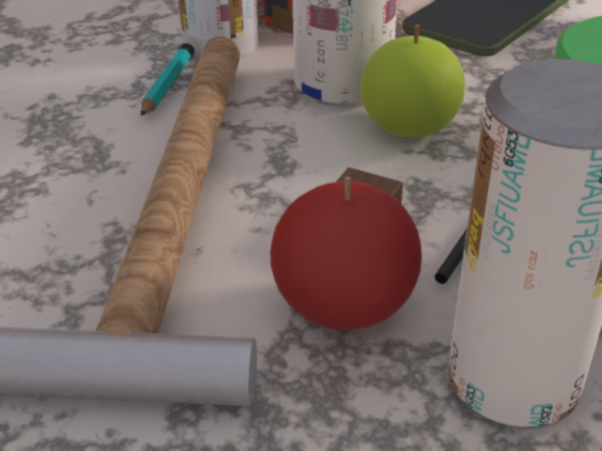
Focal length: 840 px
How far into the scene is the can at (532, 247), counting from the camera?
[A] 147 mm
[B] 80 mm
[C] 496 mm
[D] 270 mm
D
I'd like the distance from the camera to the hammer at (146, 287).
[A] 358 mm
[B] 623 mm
A
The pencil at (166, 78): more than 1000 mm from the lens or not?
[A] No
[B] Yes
A
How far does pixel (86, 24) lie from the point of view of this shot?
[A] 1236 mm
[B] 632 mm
B
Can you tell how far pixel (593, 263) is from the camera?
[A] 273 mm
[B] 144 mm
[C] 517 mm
A
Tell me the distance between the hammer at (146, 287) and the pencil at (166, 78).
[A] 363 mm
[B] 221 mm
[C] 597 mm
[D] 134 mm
B
